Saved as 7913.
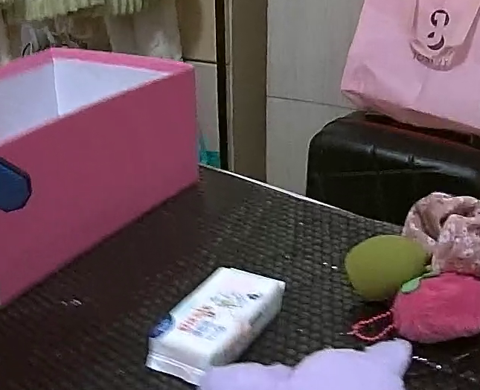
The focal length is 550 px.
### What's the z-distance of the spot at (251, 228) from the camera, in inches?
17.5 in

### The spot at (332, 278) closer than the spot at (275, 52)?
Yes

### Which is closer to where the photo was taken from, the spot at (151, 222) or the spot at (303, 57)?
The spot at (151, 222)

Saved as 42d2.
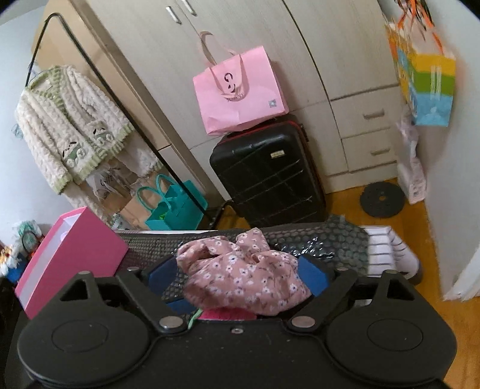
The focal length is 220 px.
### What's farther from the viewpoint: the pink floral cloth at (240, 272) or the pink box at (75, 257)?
The pink box

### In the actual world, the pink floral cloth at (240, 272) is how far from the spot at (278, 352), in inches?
3.3 in

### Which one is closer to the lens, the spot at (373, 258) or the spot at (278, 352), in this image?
The spot at (278, 352)

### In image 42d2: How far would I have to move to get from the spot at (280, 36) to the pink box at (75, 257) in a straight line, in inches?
35.0 in

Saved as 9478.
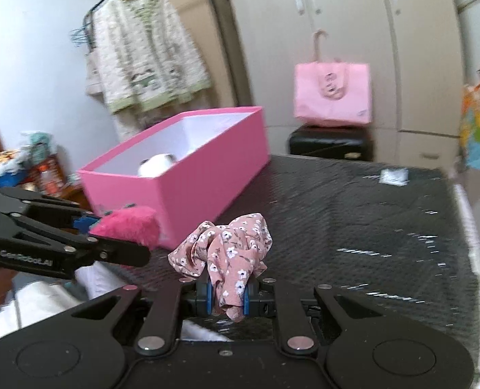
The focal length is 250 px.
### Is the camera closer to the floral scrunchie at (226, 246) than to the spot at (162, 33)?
Yes

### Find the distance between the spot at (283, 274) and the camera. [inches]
10.0 in

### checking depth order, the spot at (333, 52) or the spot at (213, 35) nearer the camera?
The spot at (333, 52)

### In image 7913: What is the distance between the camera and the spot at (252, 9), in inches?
56.0 in

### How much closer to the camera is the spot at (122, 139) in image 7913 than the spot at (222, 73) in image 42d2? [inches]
11.6 in

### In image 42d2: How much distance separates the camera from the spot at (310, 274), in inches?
4.1 in

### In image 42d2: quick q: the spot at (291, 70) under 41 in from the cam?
Yes

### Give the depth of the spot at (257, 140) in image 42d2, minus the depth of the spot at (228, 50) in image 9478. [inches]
-20.1 in

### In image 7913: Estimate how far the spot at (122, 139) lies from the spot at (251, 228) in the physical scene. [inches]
4.9 in

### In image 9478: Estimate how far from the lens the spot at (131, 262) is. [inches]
6.7 in

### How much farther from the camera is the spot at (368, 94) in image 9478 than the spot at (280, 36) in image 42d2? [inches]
8.9 in

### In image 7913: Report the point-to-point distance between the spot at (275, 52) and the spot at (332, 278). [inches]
37.1 in

